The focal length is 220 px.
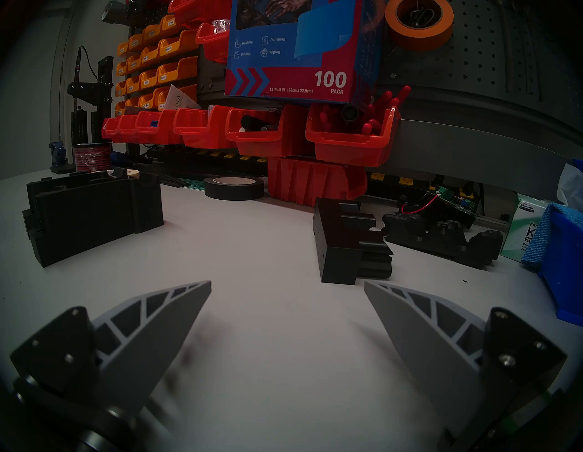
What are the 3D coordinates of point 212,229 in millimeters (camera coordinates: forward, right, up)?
(252, -86, -6)

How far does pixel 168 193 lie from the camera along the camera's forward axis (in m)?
0.386

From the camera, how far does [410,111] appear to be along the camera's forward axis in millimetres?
372

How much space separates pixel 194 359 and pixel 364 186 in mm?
349

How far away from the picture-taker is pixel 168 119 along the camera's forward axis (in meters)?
0.437

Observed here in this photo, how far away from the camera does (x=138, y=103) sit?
0.609m

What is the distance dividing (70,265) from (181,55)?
65.1 cm

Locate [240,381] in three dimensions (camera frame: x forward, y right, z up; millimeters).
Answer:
(92, -21, -70)

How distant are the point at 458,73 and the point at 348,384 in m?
0.470

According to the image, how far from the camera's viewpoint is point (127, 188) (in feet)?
0.673

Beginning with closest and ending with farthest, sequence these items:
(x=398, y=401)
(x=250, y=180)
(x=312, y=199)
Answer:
(x=398, y=401) → (x=312, y=199) → (x=250, y=180)

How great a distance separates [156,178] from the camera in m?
0.230

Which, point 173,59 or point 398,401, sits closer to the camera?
point 398,401

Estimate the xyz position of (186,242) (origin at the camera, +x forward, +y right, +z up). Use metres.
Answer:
(0.216, -0.101, -0.018)

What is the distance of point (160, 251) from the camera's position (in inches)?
7.61

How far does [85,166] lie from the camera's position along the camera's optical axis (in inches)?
17.01

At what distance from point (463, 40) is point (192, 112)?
1.693 ft

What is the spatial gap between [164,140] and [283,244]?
0.399 m

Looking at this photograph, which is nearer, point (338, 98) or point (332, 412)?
point (332, 412)

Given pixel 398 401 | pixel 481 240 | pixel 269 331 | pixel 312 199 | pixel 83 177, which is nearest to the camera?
pixel 398 401

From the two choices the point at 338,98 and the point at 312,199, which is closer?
the point at 338,98

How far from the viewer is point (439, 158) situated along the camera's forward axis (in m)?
0.337

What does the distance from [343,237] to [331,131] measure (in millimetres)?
157
